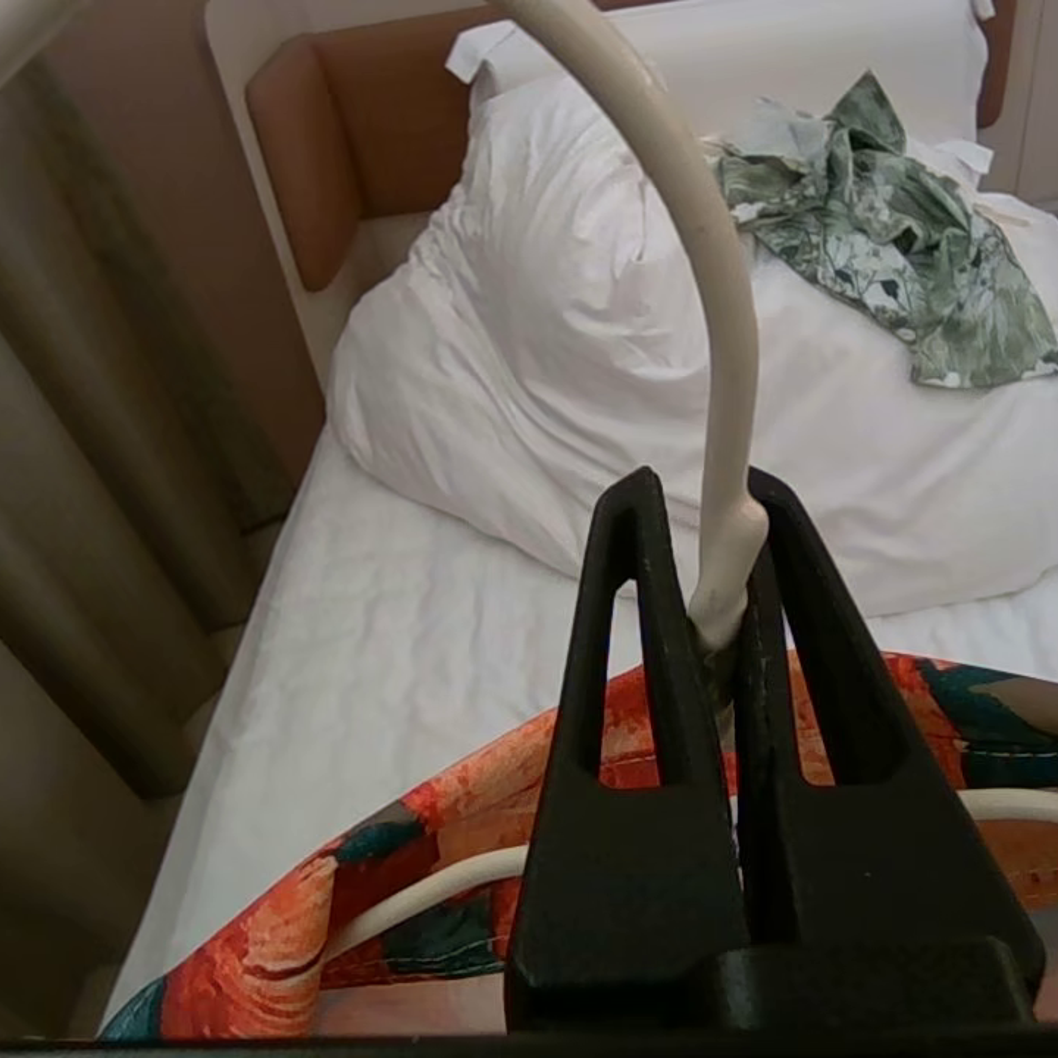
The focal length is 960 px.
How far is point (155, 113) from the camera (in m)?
1.689
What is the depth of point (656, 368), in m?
0.927
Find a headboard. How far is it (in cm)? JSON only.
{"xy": [301, 162], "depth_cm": 142.1}
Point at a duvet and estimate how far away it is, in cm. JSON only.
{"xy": [845, 412], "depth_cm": 91.6}
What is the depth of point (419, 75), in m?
1.525
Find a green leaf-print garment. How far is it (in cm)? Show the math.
Position in the image: (904, 252)
Endpoints: (784, 125), (999, 386)
Span in pixels = √((999 - 784)² + (386 - 125)²) = 338 px
True span ≈ 35.4 cm
Depth = focal length × true span / span in pixels = 960 × 35.4 / 338 = 100.5 cm
